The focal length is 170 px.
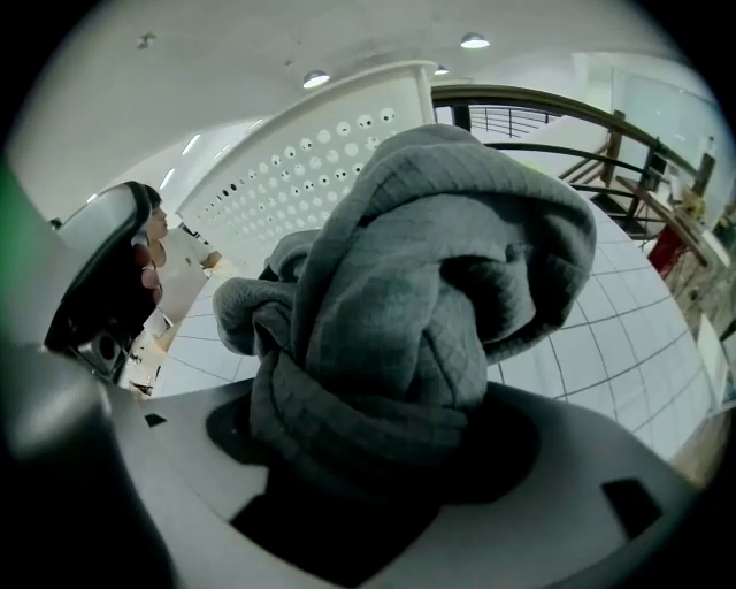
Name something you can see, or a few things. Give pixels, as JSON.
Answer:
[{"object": "grey clothes", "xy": [426, 276]}]

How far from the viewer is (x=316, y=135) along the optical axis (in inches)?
10.31

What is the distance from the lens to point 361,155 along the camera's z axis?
0.950ft
